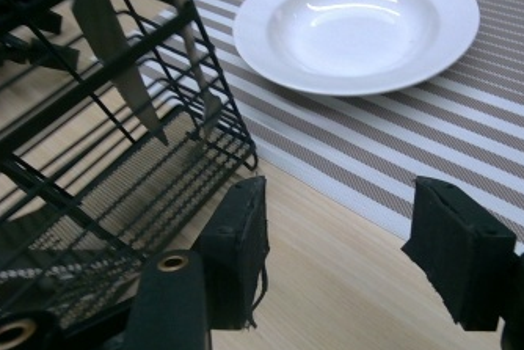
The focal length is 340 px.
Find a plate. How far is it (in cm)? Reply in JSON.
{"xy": [355, 33], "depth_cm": 32.3}
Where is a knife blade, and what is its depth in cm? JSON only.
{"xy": [134, 93], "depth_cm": 20.9}
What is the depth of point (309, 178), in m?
0.247
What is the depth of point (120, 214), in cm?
24.4
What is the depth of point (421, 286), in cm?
19.8
